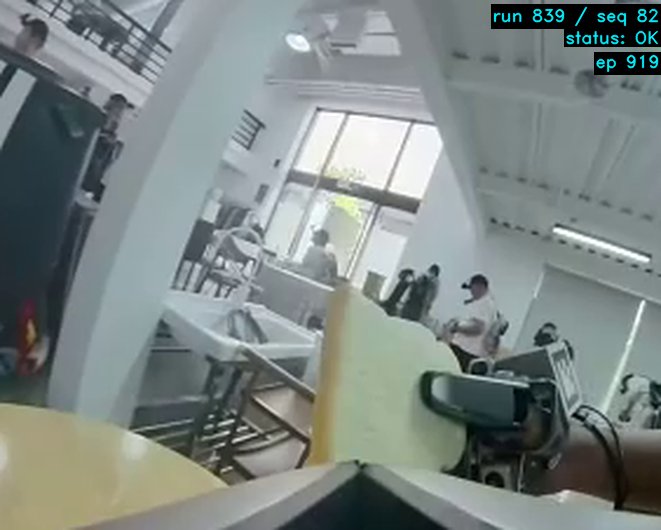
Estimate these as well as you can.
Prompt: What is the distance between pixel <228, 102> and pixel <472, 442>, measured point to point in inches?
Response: Straight line: 40.7in.

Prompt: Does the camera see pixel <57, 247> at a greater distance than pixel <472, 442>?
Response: yes

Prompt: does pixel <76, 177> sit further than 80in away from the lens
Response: no

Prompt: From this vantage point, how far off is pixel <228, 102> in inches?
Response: Its depth is about 38.4in.

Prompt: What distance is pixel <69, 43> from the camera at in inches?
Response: Around 172.3in.

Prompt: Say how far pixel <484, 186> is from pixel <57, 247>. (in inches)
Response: That's roughly 151.0in.

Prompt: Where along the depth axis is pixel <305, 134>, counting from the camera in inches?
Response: About 214.4in from the camera.

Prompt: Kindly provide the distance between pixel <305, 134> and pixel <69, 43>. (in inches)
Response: It's about 157.1in.

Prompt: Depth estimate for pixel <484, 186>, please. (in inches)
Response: The camera is 146.8in from pixel <484, 186>.

